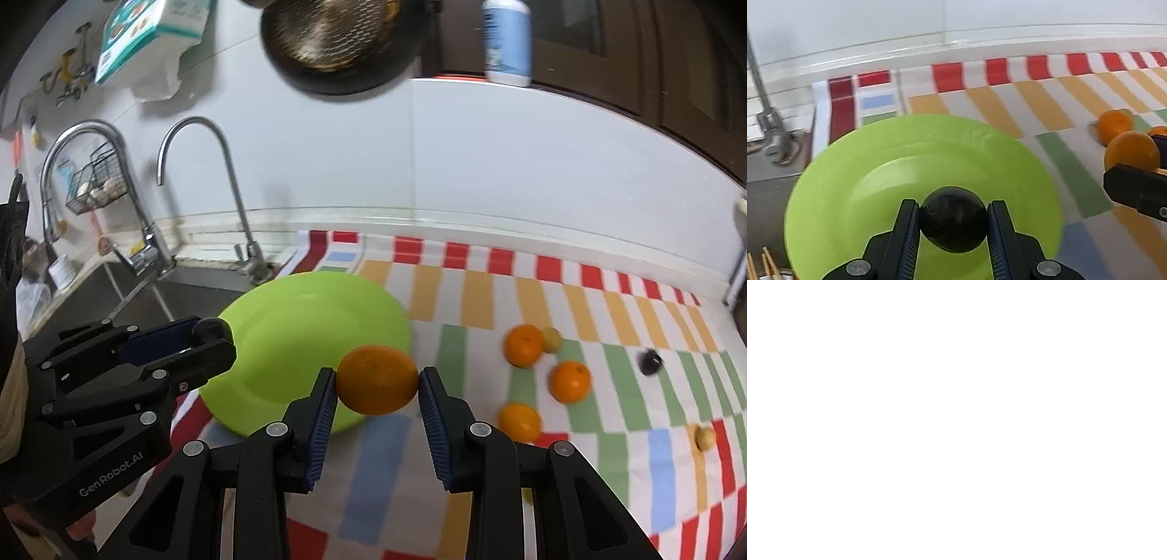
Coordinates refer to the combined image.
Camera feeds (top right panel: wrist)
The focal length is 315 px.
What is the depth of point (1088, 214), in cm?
24.6
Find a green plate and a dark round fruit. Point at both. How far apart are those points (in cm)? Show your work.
Green plate: at (854, 186), depth ~ 26.3 cm
Dark round fruit: at (954, 226), depth ~ 11.3 cm
Difference in the image plane ~ 8.7 cm
Depth difference = 26.3 - 11.3 = 15.0 cm
Distance = sqrt(difference in the image plane**2 + depth difference**2) = sqrt(8.7**2 + 15.0**2) = 17.3 cm
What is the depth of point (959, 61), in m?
0.414
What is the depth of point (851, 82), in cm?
37.8
